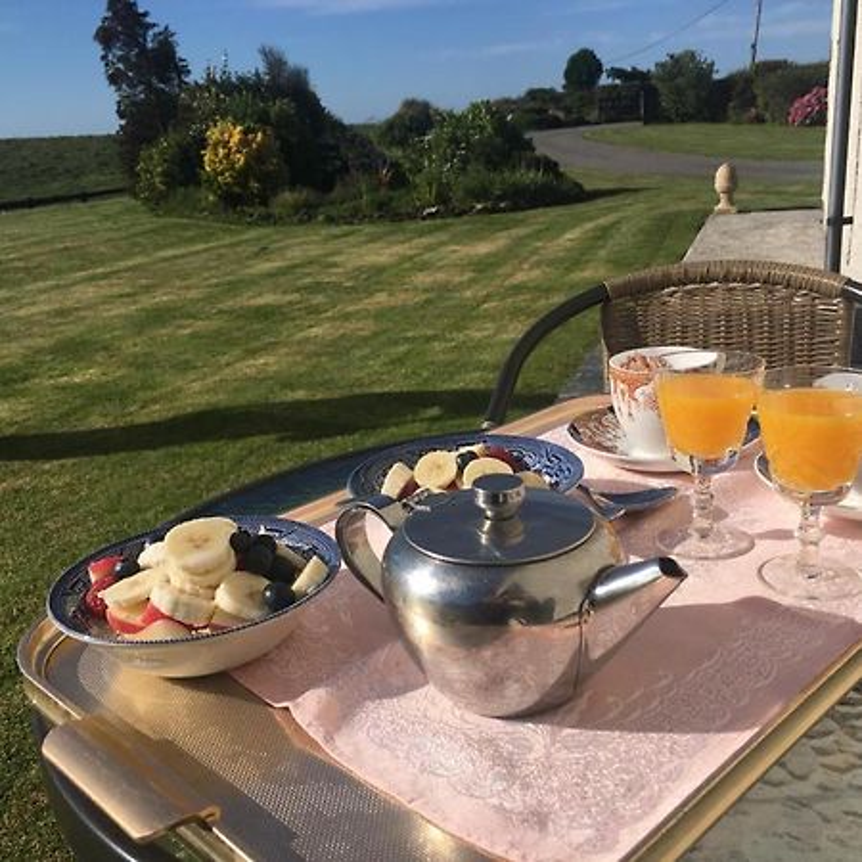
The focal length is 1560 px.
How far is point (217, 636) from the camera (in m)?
0.912
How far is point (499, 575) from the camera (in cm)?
83.7
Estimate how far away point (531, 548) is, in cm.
84.8
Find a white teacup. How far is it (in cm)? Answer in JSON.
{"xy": [642, 395], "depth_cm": 116.4}
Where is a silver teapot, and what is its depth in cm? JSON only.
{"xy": [504, 590], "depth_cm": 83.4}
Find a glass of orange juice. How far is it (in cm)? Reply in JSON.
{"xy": [707, 439], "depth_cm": 106.0}
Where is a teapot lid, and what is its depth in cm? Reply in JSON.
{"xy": [499, 523], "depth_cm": 86.4}
